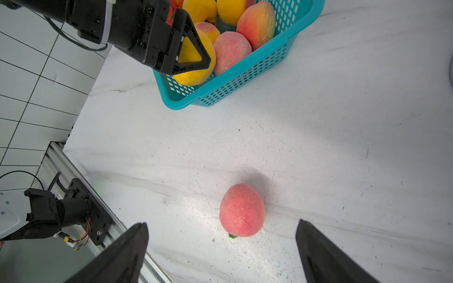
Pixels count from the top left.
in my own camera frame should I move up or down so I'm pointing straight at the teal perforated plastic basket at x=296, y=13
Up.
in my own camera frame should I move up or down so I'm pointing straight at the peach at x=257, y=21
Up.
Distance the end effector must still advance to draw even with the teal perforated plastic basket, in m?
0.237 metres.
side-to-side offset of the peach at x=257, y=21 from fingertips
Give it in m.
0.059 metres right.
Align with the teal perforated plastic basket: left or right?
Right.
Find the depth of the peach at x=257, y=21. Give it in m.
0.267 metres.
